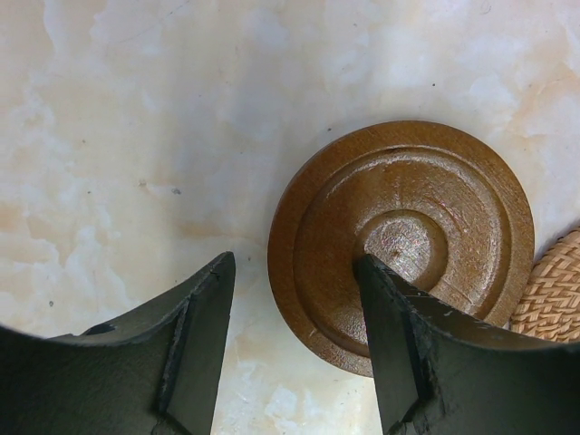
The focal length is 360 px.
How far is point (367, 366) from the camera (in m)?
0.157
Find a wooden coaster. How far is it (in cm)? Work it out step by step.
Position in the image: (415, 194)
Edge pixels: (272, 288), (523, 191)
Size in the image = √((523 − 272)² + (288 − 191)²) = 269 px
Physical size ≈ 11.0 cm
Distance from the camera = focal length × physical size ÷ size in the image = 360 × 11.0 ÷ 269 = 14.7 cm
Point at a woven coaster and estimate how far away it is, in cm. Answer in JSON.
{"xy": [546, 314], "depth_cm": 15.5}
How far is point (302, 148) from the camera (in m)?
0.145
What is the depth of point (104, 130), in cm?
14.2
